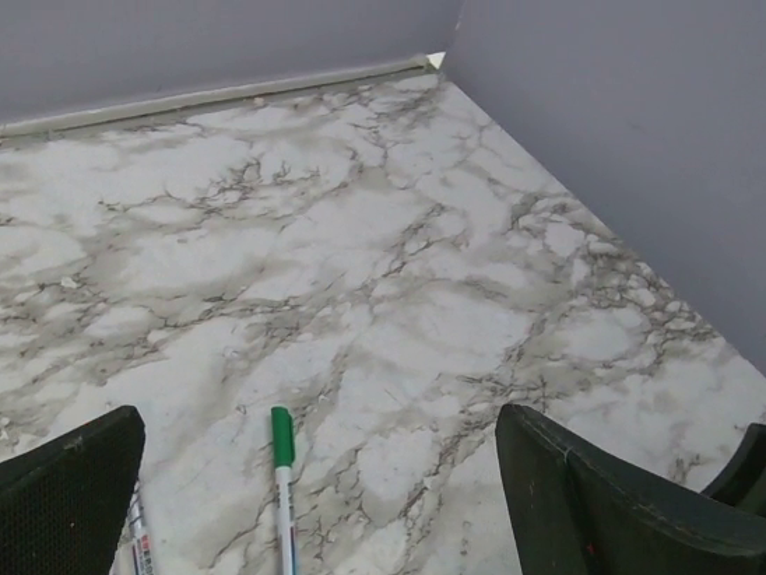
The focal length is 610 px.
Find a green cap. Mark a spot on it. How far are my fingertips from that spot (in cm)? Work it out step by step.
Where the fingertips would meet: at (319, 418), depth ~ 14.9 cm
Green cap: at (280, 416), depth ~ 39.5 cm
Forward = object depth - fingertip depth = 39.5 - 14.9 = 24.6 cm
Right of the fingertips ~ -3.8 cm
Down from the fingertips ~ 2.9 cm
Distance = sqrt(forward**2 + right**2 + down**2) = sqrt(24.6**2 + (-3.8)**2 + 2.9**2) = 25.1 cm
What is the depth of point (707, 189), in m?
0.60
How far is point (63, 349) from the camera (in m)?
0.39
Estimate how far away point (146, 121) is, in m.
0.54
